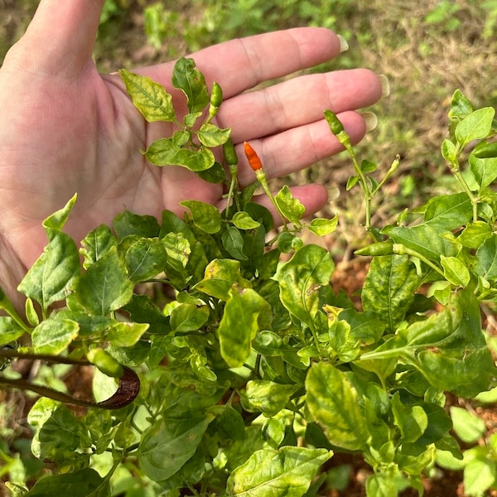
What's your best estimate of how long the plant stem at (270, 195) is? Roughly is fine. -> about 28 millimetres
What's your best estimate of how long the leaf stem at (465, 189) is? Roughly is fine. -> about 23 millimetres
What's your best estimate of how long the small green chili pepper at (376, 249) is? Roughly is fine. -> about 14 millimetres
